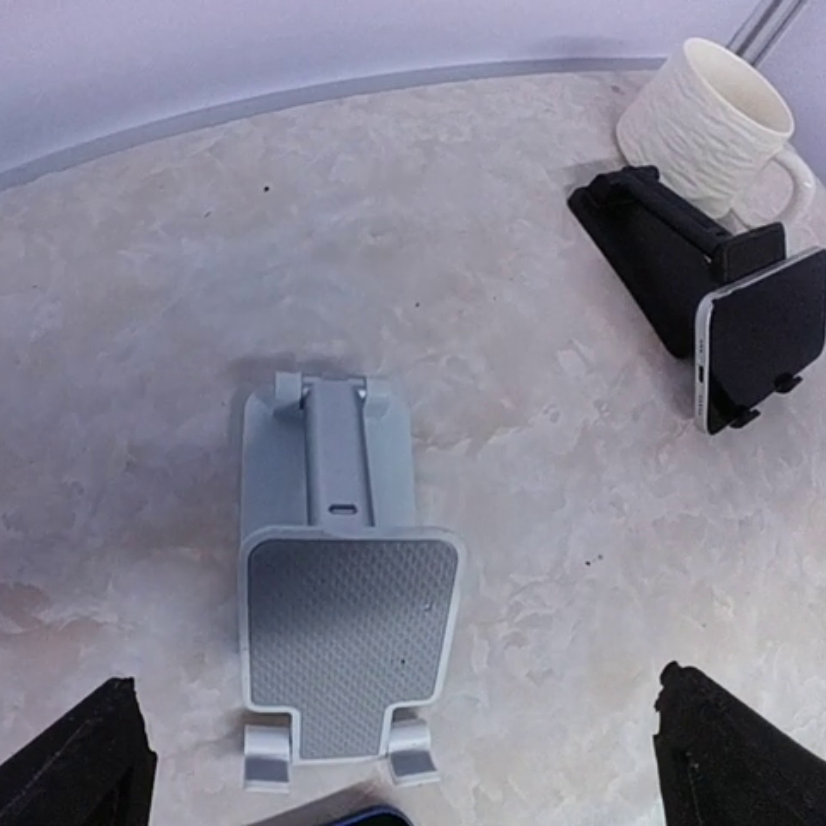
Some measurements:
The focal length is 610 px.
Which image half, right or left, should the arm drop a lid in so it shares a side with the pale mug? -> right
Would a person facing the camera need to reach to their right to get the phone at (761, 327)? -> no
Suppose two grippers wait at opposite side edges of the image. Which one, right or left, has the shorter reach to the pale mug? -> right
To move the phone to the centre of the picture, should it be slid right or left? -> left
